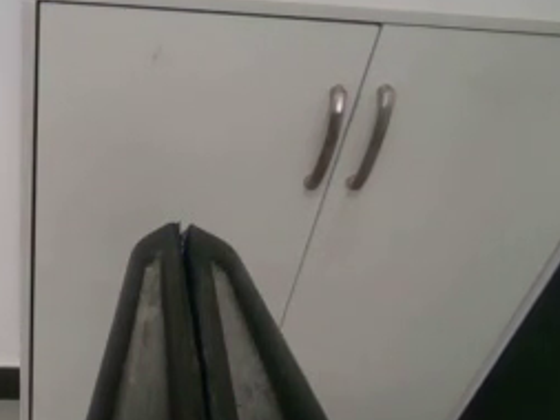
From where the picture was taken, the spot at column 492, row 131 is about 0.634 m away.
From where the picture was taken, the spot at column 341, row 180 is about 0.619 m away.
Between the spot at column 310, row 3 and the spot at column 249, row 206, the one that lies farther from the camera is the spot at column 249, row 206.
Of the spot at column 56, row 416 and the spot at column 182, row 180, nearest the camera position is the spot at column 182, row 180.
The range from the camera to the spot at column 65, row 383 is 0.678 m.
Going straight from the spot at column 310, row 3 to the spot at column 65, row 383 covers 0.414 m.
